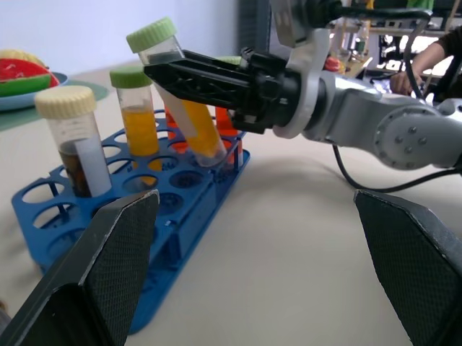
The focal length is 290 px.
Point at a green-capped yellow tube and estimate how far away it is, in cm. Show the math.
Position in the image: (138, 119)
Endpoints: (127, 66), (150, 155)
Apparent span = sqrt((150 - 127)^2 + (155 - 66)^2) = 92 px
Physical span ≈ 7.9 cm
Depth = focal length * physical span / apparent span = 290 * 7.9 / 92 = 24.9 cm
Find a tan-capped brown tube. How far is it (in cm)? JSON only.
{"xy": [66, 140], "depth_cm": 18.4}
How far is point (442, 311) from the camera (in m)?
0.061
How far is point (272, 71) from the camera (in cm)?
21.5
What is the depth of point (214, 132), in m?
0.246
